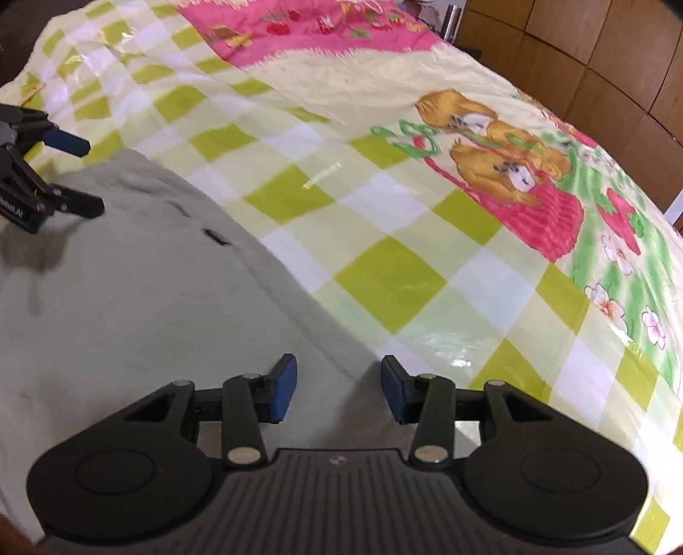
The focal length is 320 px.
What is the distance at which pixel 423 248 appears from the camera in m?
0.227

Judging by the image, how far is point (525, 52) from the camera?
1.202 m

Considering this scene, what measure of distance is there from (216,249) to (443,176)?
0.728 feet

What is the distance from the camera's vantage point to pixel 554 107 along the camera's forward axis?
1.282 m

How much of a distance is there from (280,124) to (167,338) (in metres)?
0.247

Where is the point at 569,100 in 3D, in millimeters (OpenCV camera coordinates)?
(1293, -1050, 1188)

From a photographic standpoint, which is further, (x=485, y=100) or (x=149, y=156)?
(x=485, y=100)

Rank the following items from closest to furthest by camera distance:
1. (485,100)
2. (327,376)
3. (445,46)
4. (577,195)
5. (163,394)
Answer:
1. (163,394)
2. (327,376)
3. (577,195)
4. (485,100)
5. (445,46)

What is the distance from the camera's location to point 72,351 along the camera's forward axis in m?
0.141

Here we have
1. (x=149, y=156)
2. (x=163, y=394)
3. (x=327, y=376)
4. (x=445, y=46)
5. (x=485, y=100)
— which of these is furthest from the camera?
(x=445, y=46)

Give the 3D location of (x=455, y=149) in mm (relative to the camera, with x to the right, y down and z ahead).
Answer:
(142, -170, 342)

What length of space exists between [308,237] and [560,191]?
0.335 m

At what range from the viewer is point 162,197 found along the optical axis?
22.8cm

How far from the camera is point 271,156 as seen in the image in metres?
0.269

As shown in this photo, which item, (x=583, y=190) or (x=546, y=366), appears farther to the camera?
(x=583, y=190)

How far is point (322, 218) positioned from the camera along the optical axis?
0.232 metres

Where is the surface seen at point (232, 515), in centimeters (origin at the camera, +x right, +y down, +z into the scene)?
(-1.7, 3.7, 4.0)

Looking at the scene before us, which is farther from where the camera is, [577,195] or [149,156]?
[577,195]

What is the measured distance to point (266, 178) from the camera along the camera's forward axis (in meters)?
0.252

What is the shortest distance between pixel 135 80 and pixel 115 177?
225mm

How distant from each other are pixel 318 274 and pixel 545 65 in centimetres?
196.9

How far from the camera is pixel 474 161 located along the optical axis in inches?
13.03

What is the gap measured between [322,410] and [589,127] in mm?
1993
